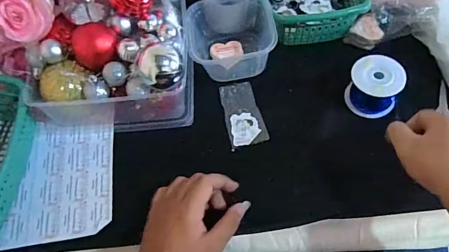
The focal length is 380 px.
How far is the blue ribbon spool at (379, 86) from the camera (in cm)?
51.2
